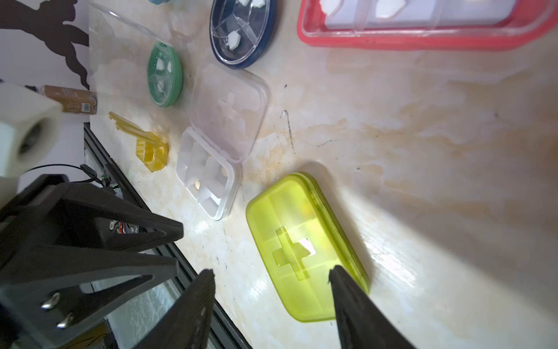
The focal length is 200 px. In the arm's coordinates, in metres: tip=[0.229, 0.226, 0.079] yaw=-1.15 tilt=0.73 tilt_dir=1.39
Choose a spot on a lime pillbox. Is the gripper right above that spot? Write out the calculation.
Lime pillbox: pixel (302, 242)
Where the gripper would land: (319, 242)
Error right in the picture ≈ -0.014 m
Error up in the picture ≈ -0.004 m
Picture right, in the arm's axes = (cos(yaw), sin(yaw)) = (cos(-1.15), sin(-1.15)) = (0.408, -0.913)
Picture up, in the arm's axes = (-sin(yaw), cos(yaw)) = (0.913, 0.408)
Move = error right × picture right + error up × picture up = -0.014 × (0.408, -0.913) + (-0.004) × (0.913, 0.408) = (-0.009, 0.011) m
New position = tip + move = (0.229, 0.226) + (-0.009, 0.011) = (0.220, 0.237) m
Distance to move = √((-0.009)² + 0.011²) = 0.014 m
Lined up (within 0.02 m)? 0.014 < 0.02, so yes
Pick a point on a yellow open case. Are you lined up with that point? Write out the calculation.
Yellow open case: pixel (151, 151)
Where the gripper would land: (319, 242)
Error right in the picture ≈ -0.264 m
Error up in the picture ≈ 0.060 m
Picture right, in the arm's axes = (cos(yaw), sin(yaw)) = (cos(-1.15), sin(-1.15)) = (0.408, -0.913)
Picture up, in the arm's axes = (-sin(yaw), cos(yaw)) = (0.913, 0.408)
Move = error right × picture right + error up × picture up = -0.264 × (0.408, -0.913) + 0.060 × (0.913, 0.408) = (-0.053, 0.266) m
New position = tip + move = (0.229, 0.226) + (-0.053, 0.266) = (0.176, 0.492) m
Distance to move = √((-0.053)² + 0.266²) = 0.271 m
Lined up (within 0.02 m)? 0.271 ≥ 0.02, so no
